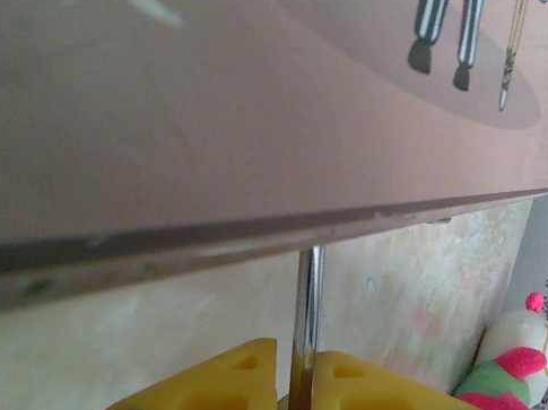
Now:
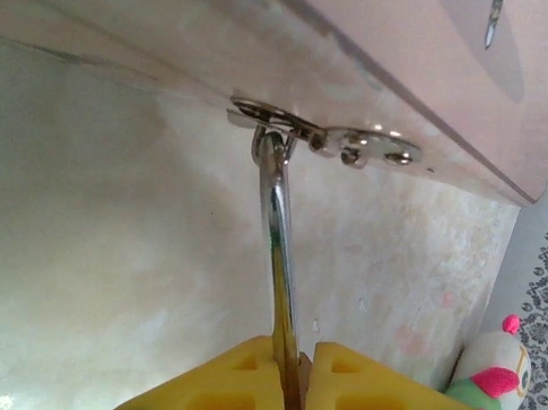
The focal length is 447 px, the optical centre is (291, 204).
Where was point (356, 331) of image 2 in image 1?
[366, 314]
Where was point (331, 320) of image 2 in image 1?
[337, 303]
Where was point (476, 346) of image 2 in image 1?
[499, 326]
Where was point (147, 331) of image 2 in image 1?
[117, 320]
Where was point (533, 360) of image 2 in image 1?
out of view
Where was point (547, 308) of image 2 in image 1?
out of view
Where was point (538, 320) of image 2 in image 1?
out of view
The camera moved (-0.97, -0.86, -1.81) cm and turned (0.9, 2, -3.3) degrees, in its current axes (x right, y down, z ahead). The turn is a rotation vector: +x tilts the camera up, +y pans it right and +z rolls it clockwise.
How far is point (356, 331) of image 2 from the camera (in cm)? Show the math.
Match in image 1: (366, 314)
Lens distortion: small
Corrected for the turn = (366, 314) rotated by (-0.9, -2, 3.3) degrees = (344, 325)
Parallax in x = 344 − 356 = -12 px
Pixels from centre = 344 − 291 = 53 px
Depth = (focal length × move right − pixels from centre × move ahead) ÷ parallax = (447 × (-0.97) − 53 × (-1.81)) ÷ (-12) = (-433.59 − (-95.93)) ÷ (-12) = -337.66 ÷ (-12) = 28.1 cm
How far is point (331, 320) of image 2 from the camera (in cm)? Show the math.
Match in image 1: (337, 303)
Lens distortion: small
Corrected for the turn = (337, 303) rotated by (-0.9, -2, 3.3) degrees = (315, 312)
Parallax in x = 315 − 331 = -16 px
Pixels from centre = 315 − 291 = 24 px
Depth = (focal length × move right − pixels from centre × move ahead) ÷ parallax = (447 × (-0.97) − 24 × (-1.81)) ÷ (-16) = (-433.59 − (-43.44)) ÷ (-16) = -390.15 ÷ (-16) = 24.4 cm
